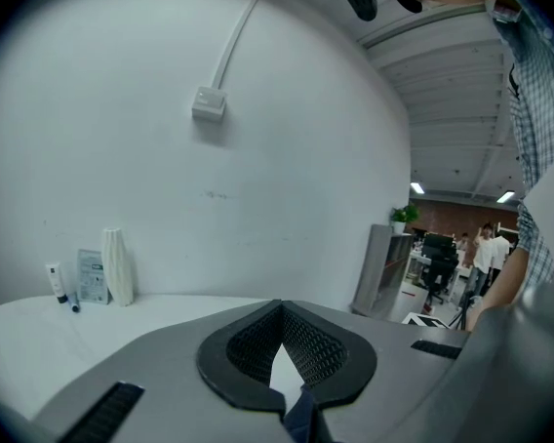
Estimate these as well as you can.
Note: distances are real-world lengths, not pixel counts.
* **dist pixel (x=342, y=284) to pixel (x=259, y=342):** 92.1 cm
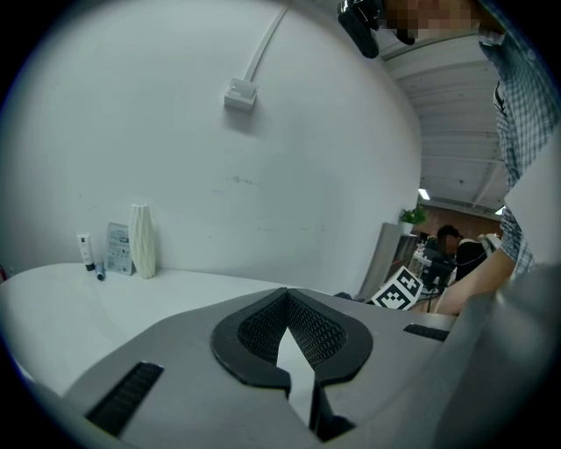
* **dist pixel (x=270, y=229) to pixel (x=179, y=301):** 35.2 cm
